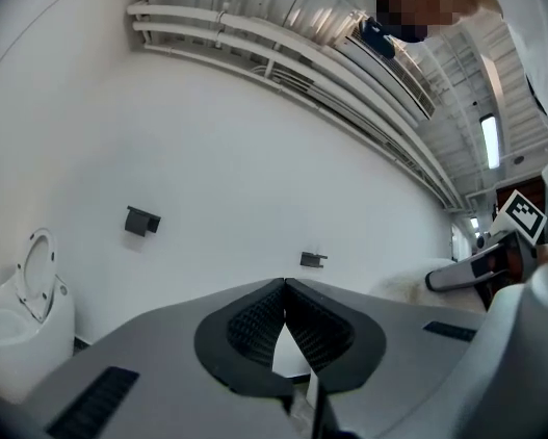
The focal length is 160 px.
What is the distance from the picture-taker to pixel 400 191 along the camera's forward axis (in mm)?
2035

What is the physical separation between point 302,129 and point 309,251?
1212 millimetres

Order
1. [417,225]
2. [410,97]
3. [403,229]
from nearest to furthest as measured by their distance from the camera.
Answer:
[410,97] < [403,229] < [417,225]

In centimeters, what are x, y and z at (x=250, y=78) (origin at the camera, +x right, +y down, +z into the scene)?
(-28.3, -152.6, 130.6)

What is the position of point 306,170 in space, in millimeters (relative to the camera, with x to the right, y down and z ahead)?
(300, -460, 1386)

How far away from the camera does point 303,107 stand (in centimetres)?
150.4

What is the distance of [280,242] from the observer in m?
1.204

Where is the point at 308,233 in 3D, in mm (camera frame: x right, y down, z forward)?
(289, 121, 1304)

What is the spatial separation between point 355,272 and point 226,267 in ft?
4.021

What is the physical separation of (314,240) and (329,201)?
1.371ft

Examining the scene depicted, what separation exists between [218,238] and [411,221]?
2.812m

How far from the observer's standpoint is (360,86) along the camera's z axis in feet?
3.609

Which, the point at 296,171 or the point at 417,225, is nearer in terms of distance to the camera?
the point at 296,171

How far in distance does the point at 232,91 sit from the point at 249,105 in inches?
9.57

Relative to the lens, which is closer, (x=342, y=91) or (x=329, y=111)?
(x=342, y=91)

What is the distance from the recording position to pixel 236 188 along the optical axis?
3.715ft

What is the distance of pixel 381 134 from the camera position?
67.37 inches

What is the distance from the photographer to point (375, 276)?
1561 millimetres

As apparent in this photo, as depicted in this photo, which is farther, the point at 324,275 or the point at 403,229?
the point at 403,229

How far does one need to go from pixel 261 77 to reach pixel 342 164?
1294 millimetres

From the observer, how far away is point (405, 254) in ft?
6.123

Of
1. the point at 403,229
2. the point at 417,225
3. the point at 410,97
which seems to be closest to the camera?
the point at 410,97

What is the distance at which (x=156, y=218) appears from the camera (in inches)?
33.94
